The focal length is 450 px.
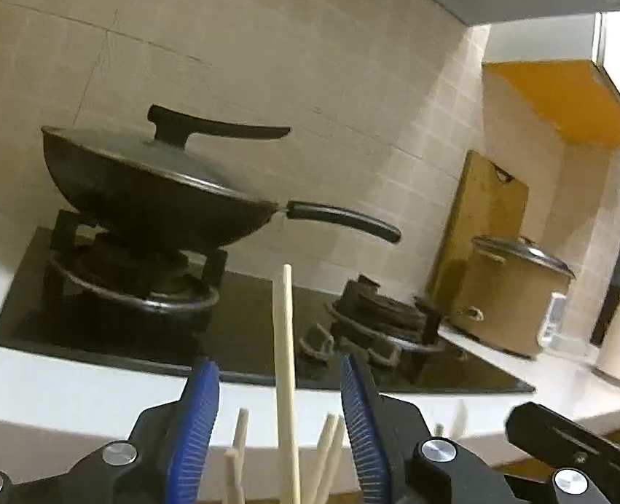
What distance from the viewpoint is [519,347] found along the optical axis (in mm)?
905

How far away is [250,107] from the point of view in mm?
827

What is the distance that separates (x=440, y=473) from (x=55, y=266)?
19.46 inches

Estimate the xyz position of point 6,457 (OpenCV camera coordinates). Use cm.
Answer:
(-17.1, 11.8, 19.3)

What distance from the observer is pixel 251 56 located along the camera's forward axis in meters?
0.802

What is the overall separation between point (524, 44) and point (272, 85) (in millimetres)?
680

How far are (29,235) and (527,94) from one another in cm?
128.7

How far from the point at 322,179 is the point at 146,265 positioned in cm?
52.6

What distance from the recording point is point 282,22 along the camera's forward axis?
81.1 cm

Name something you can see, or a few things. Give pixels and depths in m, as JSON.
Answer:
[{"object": "black lidded wok", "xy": [166, 183], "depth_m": 0.400}, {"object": "rice cooker", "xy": [516, 293], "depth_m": 0.897}, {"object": "gas hob", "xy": [210, 315], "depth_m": 0.505}]

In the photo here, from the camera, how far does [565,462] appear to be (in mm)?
135

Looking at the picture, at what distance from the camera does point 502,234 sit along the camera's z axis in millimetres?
1225

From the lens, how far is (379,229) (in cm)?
63.8

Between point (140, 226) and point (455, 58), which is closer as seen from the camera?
point (140, 226)

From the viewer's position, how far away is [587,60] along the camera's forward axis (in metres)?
0.814

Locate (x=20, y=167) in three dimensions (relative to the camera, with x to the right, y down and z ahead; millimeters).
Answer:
(-493, -149, 643)

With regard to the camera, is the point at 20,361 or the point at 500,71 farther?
the point at 500,71

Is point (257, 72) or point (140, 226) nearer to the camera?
point (140, 226)
